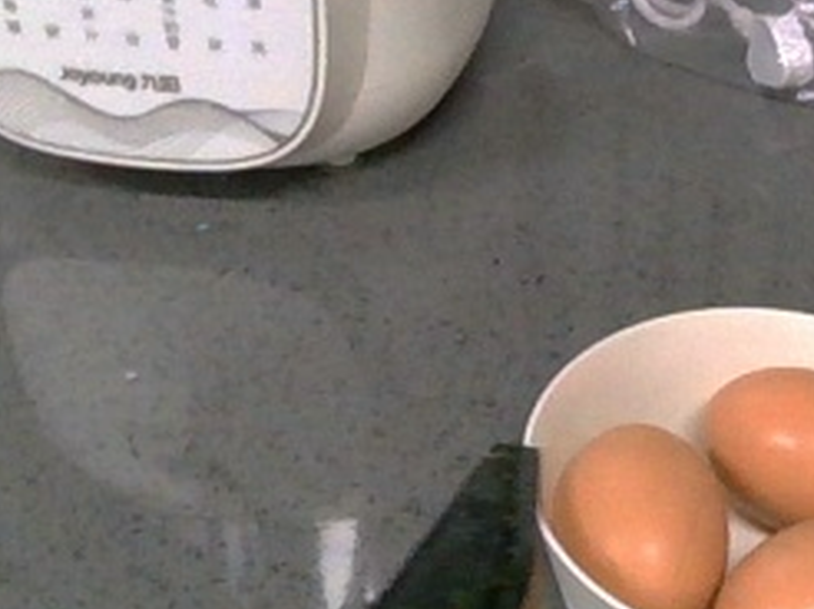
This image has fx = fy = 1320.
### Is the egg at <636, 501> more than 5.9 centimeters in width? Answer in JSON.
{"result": false}

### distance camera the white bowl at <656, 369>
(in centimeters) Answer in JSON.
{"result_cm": 35.4}

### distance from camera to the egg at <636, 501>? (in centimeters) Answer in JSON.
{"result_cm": 30.9}

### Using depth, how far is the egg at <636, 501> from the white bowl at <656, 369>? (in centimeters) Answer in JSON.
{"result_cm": 5.2}

